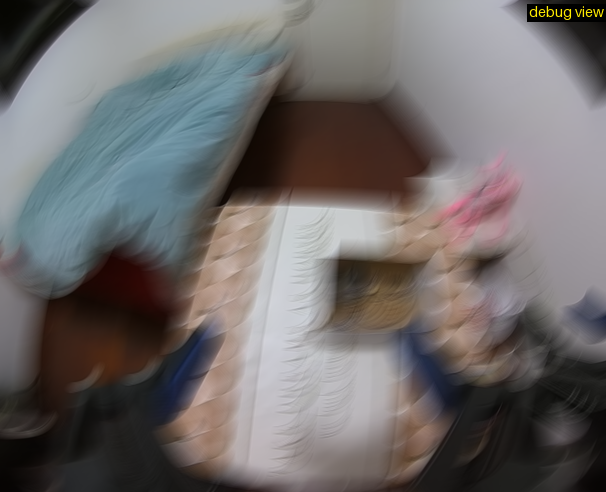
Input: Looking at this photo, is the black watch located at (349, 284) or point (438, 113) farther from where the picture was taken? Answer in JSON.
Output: {"answer": "point (438, 113)"}
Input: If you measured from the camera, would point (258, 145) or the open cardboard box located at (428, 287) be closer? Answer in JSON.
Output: {"answer": "open cardboard box located at (428, 287)"}
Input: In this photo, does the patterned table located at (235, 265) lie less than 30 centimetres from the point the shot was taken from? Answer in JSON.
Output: {"answer": false}
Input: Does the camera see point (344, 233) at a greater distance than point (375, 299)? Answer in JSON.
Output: {"answer": true}
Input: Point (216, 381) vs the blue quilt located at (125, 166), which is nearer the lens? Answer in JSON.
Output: {"answer": "point (216, 381)"}
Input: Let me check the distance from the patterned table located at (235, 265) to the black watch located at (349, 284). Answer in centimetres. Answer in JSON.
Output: {"answer_cm": 22.4}
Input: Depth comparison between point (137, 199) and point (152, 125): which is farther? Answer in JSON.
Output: {"answer": "point (152, 125)"}
